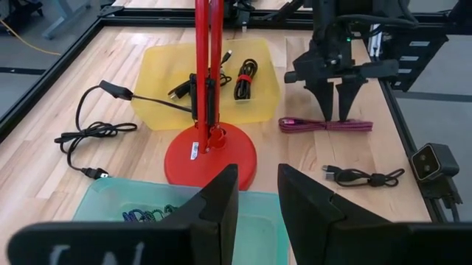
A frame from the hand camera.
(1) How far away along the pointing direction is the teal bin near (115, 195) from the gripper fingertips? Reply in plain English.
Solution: The fingertips would come level with the teal bin after a forward move of 194mm.
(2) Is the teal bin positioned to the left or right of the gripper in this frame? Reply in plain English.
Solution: Relative to my fingers, the teal bin is on my left.
